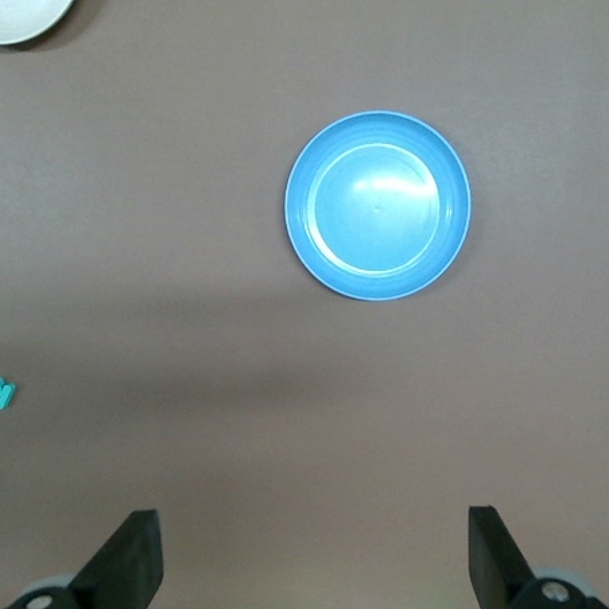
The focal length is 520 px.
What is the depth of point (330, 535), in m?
0.66
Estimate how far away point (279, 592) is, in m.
0.67
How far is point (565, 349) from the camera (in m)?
0.60
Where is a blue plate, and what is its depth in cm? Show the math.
Position in the image: (379, 191)
Edges: (377, 112), (377, 299)
Size in the image = 299 − 112 = 187 px
Actual size ≈ 19.6 cm
Distance = focal length × actual size / size in the image = 520 × 19.6 / 187 = 54.5 cm
